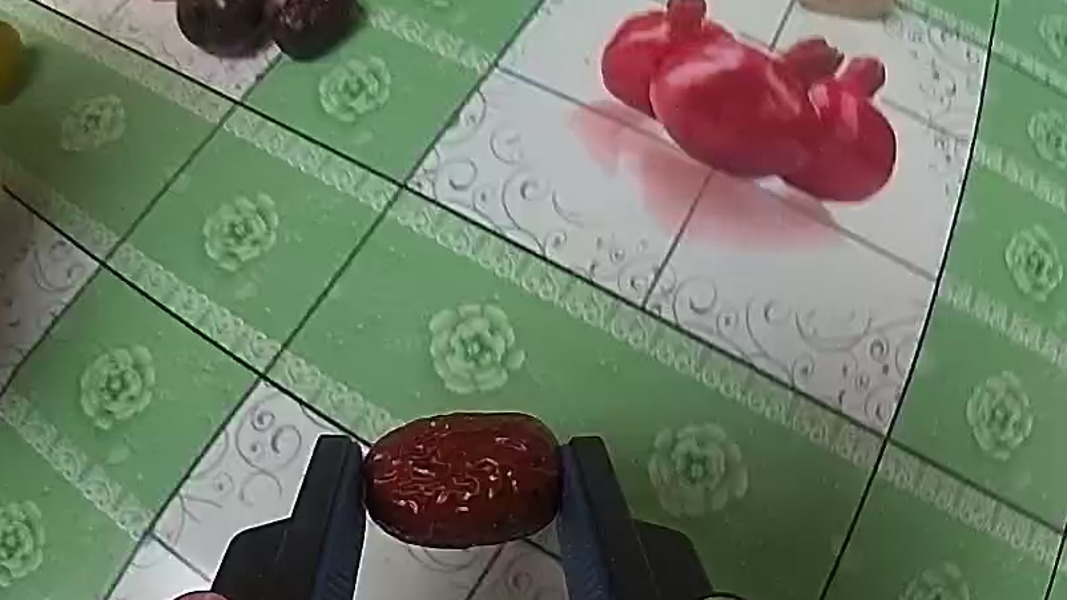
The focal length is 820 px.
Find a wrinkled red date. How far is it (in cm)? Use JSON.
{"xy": [467, 479], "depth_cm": 11.1}
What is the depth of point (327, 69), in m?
0.232
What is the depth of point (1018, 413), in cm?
16.6
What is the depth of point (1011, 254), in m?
0.186
